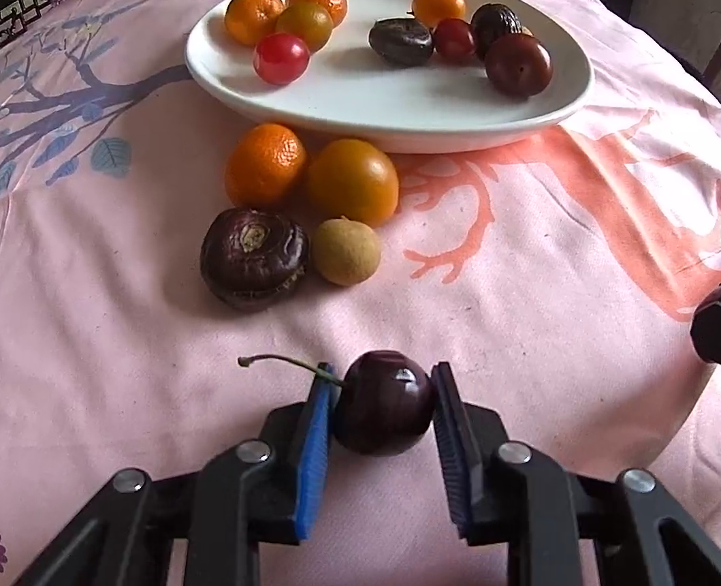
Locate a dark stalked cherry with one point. (385, 413)
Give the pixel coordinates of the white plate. (381, 107)
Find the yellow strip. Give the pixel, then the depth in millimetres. yellow strip not visible
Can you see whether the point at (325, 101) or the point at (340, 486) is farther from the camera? the point at (325, 101)
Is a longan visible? yes
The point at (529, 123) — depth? 159 mm
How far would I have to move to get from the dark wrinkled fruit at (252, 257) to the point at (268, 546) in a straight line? 95 mm
